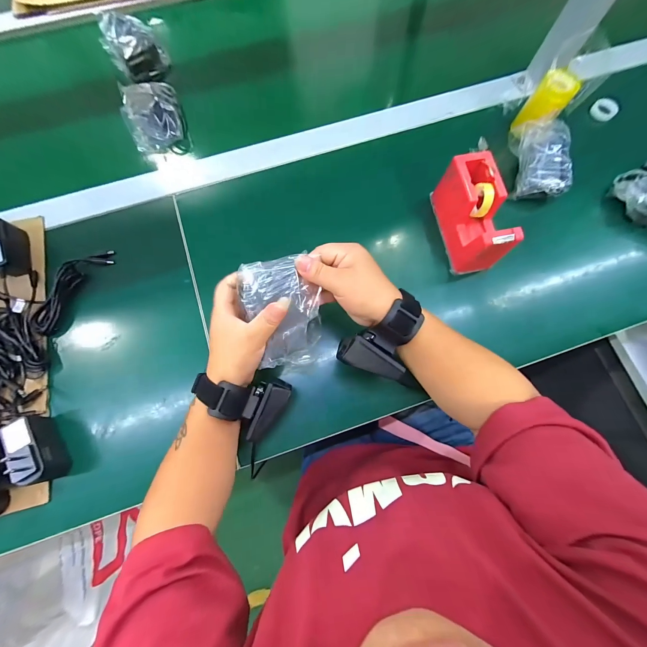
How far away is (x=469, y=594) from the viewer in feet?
0.55

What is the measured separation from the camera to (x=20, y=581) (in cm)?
62.7

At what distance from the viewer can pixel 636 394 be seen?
43.9 cm

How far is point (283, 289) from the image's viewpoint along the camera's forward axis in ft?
0.89

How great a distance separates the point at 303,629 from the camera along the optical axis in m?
0.18

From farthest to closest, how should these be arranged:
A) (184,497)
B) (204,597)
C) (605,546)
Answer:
1. (184,497)
2. (204,597)
3. (605,546)

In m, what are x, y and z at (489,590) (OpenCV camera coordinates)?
(0.098, 0.157, 0.163)

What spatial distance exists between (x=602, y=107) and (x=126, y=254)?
79.7 centimetres

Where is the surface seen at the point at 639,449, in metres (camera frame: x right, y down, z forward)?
(0.521, 0.208, 0.457)

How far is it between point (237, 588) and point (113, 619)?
9.1 centimetres

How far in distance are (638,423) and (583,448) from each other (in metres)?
0.37

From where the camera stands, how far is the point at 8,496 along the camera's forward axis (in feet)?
1.03

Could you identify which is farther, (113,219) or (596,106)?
(596,106)

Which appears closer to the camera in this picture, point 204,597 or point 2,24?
point 204,597

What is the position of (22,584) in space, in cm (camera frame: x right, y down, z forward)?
(-68.8, 59.5, 63.2)

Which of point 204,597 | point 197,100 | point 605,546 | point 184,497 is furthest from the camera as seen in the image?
point 197,100

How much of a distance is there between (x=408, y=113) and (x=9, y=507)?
2.489 feet

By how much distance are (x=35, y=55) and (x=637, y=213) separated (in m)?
1.16

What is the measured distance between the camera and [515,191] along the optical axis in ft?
1.36

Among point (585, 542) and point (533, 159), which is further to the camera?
point (533, 159)

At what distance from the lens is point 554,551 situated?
17.2cm

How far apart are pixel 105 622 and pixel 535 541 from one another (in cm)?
32.3

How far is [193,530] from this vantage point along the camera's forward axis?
25.3 centimetres
